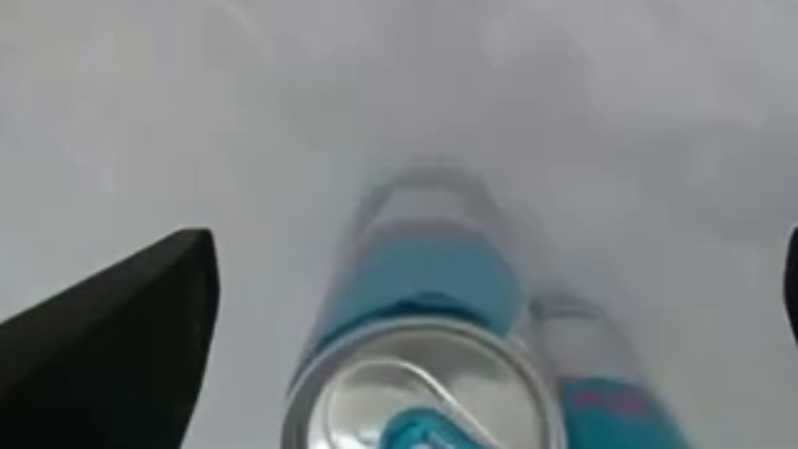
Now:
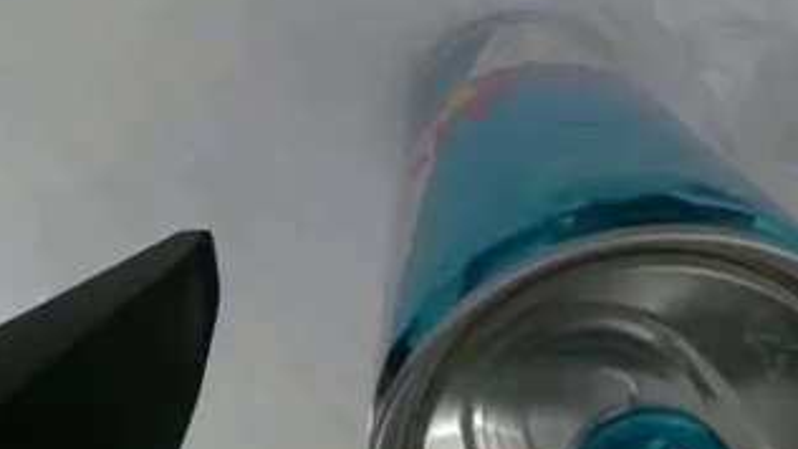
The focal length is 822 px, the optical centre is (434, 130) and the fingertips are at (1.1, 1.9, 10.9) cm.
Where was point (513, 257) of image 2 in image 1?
[343, 335]
